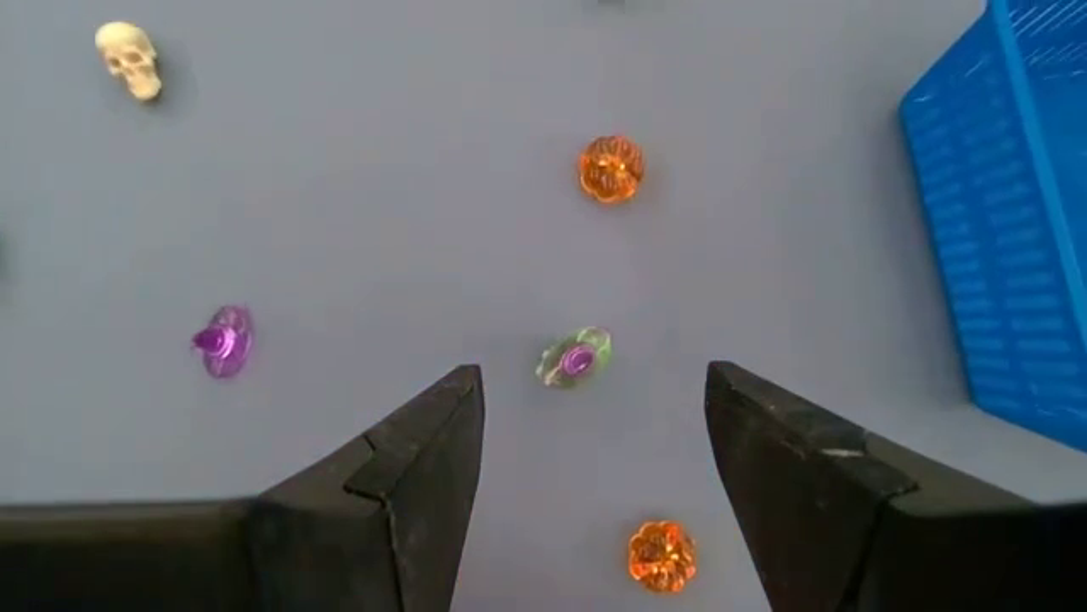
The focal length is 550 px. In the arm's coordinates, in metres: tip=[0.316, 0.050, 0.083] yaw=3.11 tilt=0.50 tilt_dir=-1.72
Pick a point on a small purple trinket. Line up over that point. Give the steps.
Small purple trinket: pixel (225, 339)
Spot straight below the gripper: (554, 390)
Gap right in the image ≈ -0.112 m
Gap up in the image ≈ 0.016 m
Image right, in the arm's axes = (cos(yaw), sin(yaw)) = (cos(3.11), sin(3.11)) = (-1.000, 0.032)
Image up, in the arm's axes = (-sin(yaw), cos(yaw)) = (-0.032, -1.000)
Move = gap right × image right + gap up × image up = -0.112 × (-1.000, 0.032) + 0.016 × (-0.032, -1.000) = (0.111, -0.020) m
New position = tip + move = (0.316, 0.050) + (0.111, -0.020) = (0.427, 0.030) m
Length of the move = √(0.111² + (-0.020)²) = 0.113 m
Lined up to begin with (within 0.02 m)? 0.113 ≥ 0.02, so no
